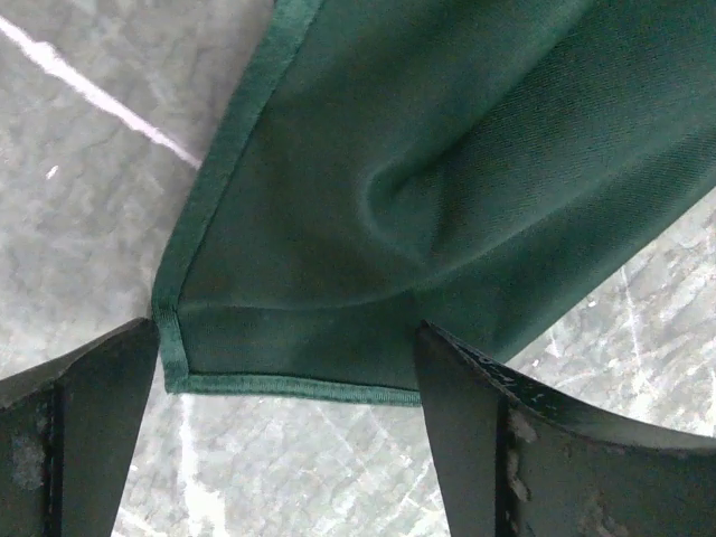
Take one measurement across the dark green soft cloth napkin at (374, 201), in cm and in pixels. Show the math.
True size ≈ 14.6 cm
Edges: (188, 201), (695, 201)
Size in pixels = 695 - 188 = 507 px
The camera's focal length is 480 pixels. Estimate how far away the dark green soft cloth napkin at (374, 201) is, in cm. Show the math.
Distance from the camera = focal length × true size / size in pixels = 480 × 14.6 / 507 = 13.8 cm
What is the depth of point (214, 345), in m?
0.156
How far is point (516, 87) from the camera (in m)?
0.122
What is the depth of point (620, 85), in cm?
11.8
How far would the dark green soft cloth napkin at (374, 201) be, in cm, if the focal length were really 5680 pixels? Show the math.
Distance from the camera = focal length × true size / size in pixels = 5680 × 14.6 / 507 = 163.6 cm
